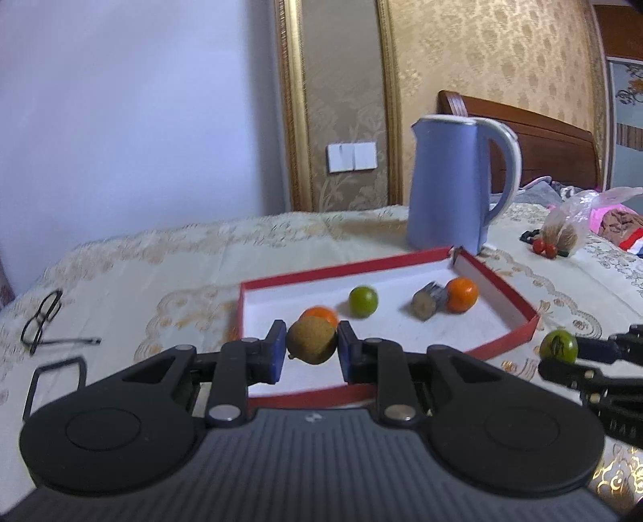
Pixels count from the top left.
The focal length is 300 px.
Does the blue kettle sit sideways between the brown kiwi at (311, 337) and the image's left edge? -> no
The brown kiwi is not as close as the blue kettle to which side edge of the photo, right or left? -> right
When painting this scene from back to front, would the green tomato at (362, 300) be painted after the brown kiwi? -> no
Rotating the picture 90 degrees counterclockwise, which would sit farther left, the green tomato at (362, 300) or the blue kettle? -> the blue kettle
